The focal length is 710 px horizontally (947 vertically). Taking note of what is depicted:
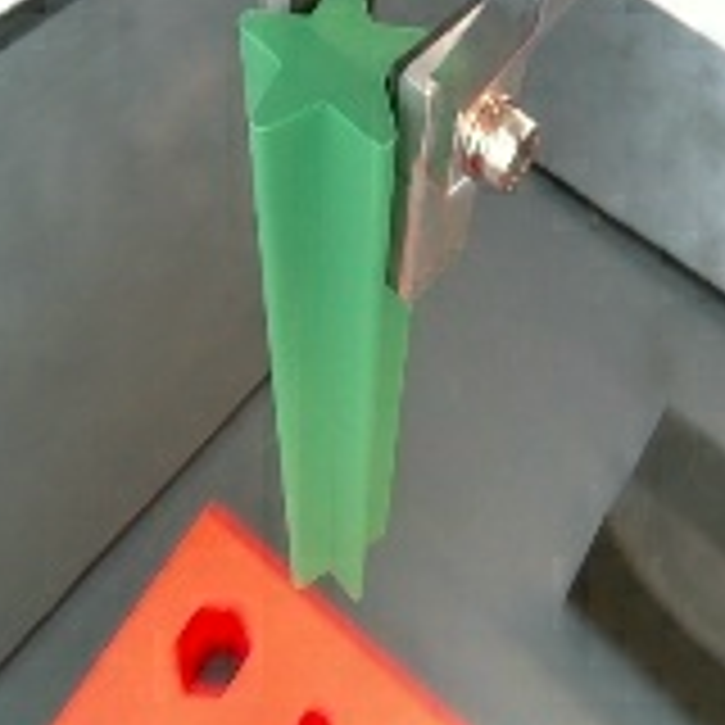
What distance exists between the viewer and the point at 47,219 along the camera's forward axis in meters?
0.386

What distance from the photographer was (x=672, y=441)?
1.428 feet

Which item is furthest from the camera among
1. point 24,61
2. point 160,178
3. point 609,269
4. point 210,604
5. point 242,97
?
point 609,269

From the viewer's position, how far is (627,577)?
0.367m

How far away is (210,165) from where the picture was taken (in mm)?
443

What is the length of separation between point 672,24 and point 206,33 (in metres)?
0.336

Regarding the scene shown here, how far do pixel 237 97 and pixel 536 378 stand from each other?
0.244 metres

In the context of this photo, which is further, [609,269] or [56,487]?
[609,269]

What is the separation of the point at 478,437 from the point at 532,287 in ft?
0.366

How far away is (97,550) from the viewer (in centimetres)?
40.6

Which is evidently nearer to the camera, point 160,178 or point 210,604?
point 210,604

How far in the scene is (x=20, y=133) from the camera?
0.377 meters

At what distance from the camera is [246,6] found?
45.6 centimetres

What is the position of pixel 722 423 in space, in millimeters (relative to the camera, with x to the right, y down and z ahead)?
(236, 30, 479)

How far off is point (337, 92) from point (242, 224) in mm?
343

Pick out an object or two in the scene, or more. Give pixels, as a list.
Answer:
- green star peg [328, 305]

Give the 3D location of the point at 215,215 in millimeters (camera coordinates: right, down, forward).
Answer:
(-94, -70, 445)

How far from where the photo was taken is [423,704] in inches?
13.19
